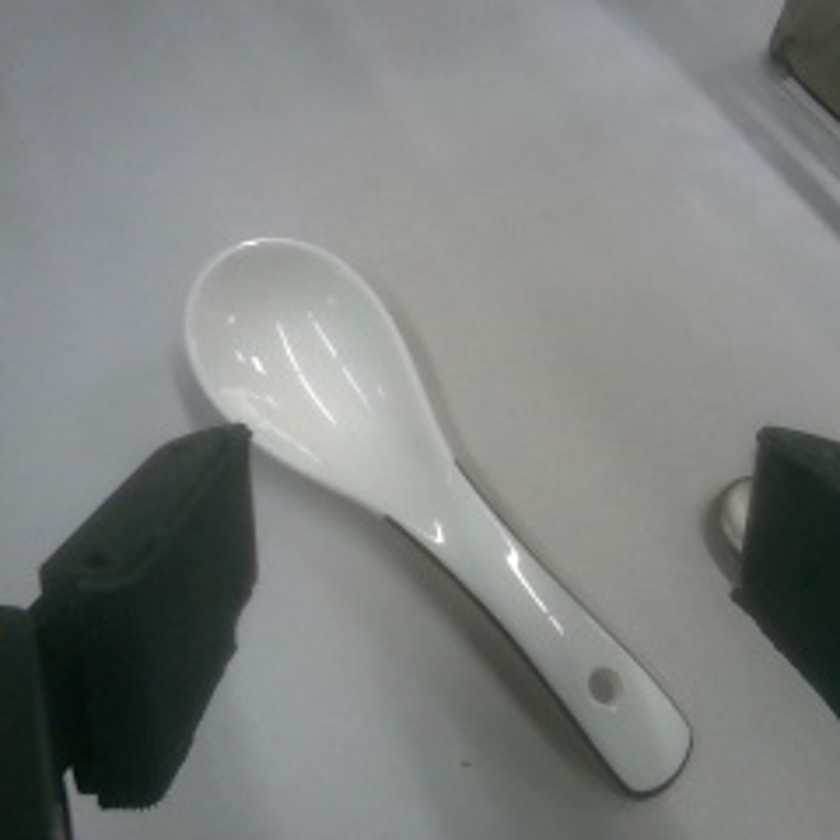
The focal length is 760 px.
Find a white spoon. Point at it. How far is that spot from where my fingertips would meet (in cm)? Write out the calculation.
Where the fingertips would meet: at (489, 464), depth ≈ 11.2 cm
White spoon: at (299, 358), depth ≈ 17.0 cm
Forward = object depth - fingertip depth = 17.0 - 11.2 = 5.8 cm
Right of the fingertips ≈ -3.8 cm
Down from the fingertips ≈ -2.0 cm
Straight-line distance = √(forward² + right² + down²) = √(5.8² + (-3.8)² + (-2.0)²) = 7.2 cm
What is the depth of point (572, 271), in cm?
19.1
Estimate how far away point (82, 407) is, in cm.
17.5
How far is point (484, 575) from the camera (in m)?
0.143
